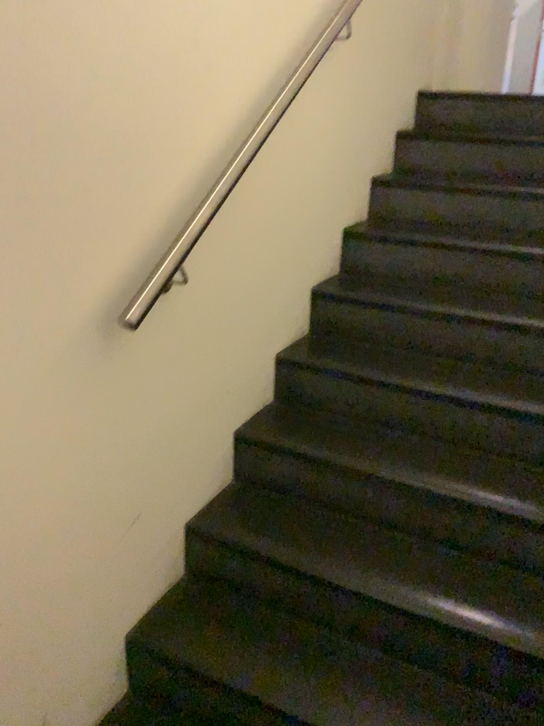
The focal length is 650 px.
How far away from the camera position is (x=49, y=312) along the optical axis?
1.18 meters

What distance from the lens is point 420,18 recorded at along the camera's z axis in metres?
2.75

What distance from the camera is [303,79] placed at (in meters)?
1.81

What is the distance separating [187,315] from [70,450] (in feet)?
1.47

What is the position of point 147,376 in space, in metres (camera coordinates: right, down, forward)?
(-0.28, 0.03, 1.49)

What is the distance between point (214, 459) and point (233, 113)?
3.09ft

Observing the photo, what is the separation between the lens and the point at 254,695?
5.07ft

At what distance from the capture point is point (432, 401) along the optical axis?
1.98 metres

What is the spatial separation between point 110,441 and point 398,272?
1314 mm

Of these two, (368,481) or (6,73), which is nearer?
(6,73)

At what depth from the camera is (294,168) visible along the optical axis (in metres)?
1.95

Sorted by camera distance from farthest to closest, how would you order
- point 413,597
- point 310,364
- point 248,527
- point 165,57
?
point 310,364, point 248,527, point 413,597, point 165,57

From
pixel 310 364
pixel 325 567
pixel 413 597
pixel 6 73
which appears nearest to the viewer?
pixel 6 73

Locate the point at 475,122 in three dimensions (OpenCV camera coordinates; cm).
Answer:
(87, -103, 279)

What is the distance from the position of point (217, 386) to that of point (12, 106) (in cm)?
95

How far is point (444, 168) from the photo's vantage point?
8.63ft

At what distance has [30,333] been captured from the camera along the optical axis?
3.78 ft

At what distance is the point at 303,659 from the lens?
1.56m

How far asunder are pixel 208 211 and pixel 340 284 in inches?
36.1

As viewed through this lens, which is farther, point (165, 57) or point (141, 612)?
point (141, 612)

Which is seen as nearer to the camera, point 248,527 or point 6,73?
point 6,73

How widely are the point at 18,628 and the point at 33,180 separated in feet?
2.78

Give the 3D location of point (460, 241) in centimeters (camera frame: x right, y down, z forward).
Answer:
(68, -44, 235)
